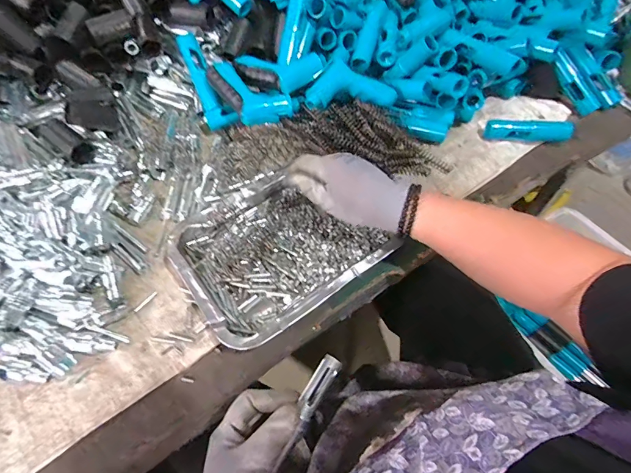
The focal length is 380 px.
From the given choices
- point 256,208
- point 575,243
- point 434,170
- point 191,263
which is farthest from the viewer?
point 434,170

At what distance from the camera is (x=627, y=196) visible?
125.6 centimetres

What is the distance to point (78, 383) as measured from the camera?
1.276ft

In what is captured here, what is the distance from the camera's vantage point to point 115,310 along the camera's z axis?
1.386 ft

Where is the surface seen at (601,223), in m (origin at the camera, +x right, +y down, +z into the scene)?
(0.958, -0.044, 1.283)

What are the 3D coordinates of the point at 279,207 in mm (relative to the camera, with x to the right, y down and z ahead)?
(-48, -39, 512)

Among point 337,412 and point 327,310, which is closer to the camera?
point 327,310

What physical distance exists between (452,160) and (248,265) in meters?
0.341

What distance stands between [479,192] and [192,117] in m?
0.453

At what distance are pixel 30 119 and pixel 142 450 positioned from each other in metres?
0.480

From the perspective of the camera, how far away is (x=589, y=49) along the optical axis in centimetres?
63.3

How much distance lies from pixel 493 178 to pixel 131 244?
50.1 cm

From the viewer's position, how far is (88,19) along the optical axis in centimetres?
55.6

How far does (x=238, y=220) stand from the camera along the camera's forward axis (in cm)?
49.1

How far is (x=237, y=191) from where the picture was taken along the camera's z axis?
0.500 meters

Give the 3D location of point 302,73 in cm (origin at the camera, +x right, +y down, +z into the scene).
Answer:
(-2.0, -24.5, 57.3)

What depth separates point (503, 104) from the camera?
64.2 cm

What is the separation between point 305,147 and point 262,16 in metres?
0.261

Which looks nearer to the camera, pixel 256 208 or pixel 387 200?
pixel 387 200

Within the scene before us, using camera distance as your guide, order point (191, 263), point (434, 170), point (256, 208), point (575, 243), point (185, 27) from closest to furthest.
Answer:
point (575, 243)
point (191, 263)
point (256, 208)
point (434, 170)
point (185, 27)

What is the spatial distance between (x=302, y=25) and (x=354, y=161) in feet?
0.986

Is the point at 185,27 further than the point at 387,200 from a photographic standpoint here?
Yes

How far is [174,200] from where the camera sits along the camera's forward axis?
509 mm
